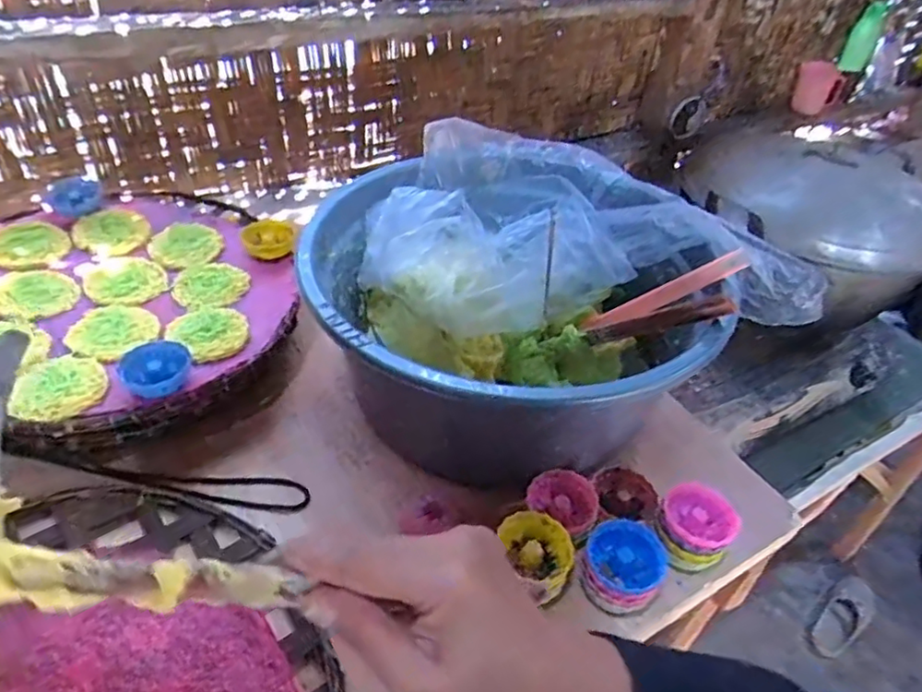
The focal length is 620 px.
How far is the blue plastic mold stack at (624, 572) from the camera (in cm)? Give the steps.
Opposite edges: (624, 518), (624, 615)
Physical span ≈ 8.2 cm
Span in the image = 615 - 518 = 97 px
Depth = focal length × physical span / span in the image = 620 × 8.2 / 97 = 52.4 cm
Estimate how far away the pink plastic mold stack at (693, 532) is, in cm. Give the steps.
Opposite edges: (693, 481), (693, 572)
Physical span ≈ 8.1 cm
Span in the image = 572 - 481 = 91 px
Depth = focal length × physical span / span in the image = 620 × 8.1 / 91 = 55.2 cm
